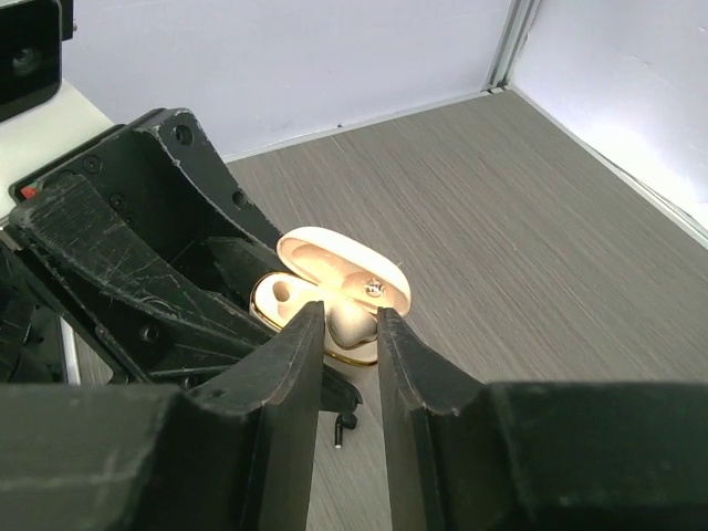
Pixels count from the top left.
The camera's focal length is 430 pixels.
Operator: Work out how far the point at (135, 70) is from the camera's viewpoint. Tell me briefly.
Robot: Roughly 50.6 centimetres from the viewpoint.
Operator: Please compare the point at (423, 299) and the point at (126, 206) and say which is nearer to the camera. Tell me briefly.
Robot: The closer one is the point at (126, 206).
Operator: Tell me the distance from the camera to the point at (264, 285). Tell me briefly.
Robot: 16.0 centimetres.
